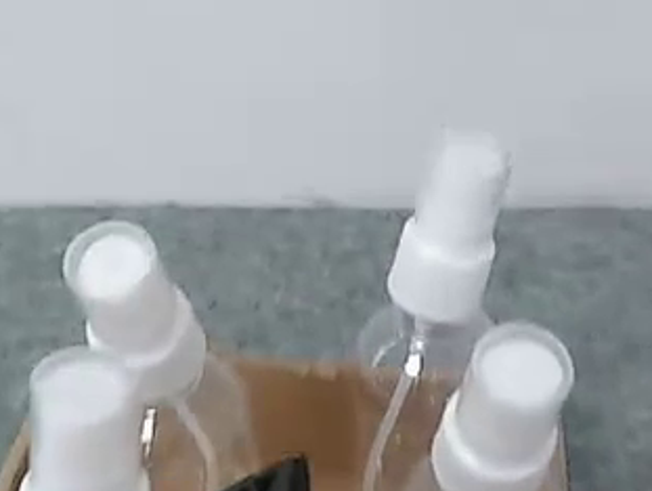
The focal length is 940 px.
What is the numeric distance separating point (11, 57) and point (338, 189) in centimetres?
14.9

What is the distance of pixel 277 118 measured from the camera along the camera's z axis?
421mm

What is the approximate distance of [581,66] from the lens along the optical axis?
0.389 m

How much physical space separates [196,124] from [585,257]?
0.589 feet

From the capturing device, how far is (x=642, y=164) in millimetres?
417

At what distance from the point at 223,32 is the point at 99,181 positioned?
0.100m

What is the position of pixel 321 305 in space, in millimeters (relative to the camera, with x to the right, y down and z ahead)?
(-2, 24, 384)

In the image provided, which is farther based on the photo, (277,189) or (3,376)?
(277,189)

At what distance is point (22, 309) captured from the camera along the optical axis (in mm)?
397

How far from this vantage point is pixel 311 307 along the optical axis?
383mm

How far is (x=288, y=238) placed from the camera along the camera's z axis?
16.53 inches

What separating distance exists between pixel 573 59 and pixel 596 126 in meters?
0.035

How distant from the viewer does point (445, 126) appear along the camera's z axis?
1.360ft

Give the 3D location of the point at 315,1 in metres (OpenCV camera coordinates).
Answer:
(-0.004, -0.097, 0.384)

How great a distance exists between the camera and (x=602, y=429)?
32.0 centimetres

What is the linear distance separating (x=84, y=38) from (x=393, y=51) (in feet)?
0.418

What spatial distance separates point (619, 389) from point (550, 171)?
0.409ft

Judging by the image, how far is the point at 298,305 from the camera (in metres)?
0.385

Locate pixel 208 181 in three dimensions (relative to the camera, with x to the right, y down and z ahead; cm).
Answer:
(-5.4, -2.9, 44.5)
